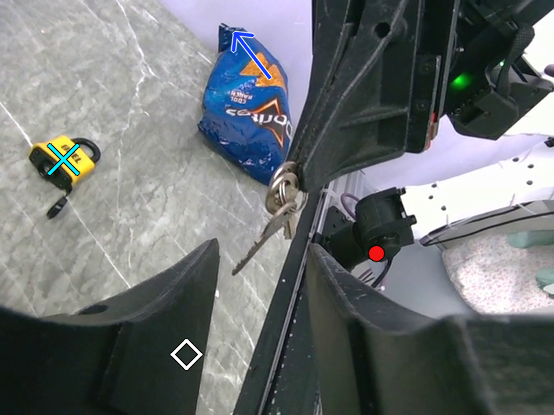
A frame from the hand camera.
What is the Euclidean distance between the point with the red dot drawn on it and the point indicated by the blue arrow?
0.451 m
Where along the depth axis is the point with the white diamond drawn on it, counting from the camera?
0.100 m
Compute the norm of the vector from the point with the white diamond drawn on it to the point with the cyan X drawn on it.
0.307 m
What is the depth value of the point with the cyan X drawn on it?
0.329 m
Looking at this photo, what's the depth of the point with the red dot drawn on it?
0.477 m
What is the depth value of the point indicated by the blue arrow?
0.601 m
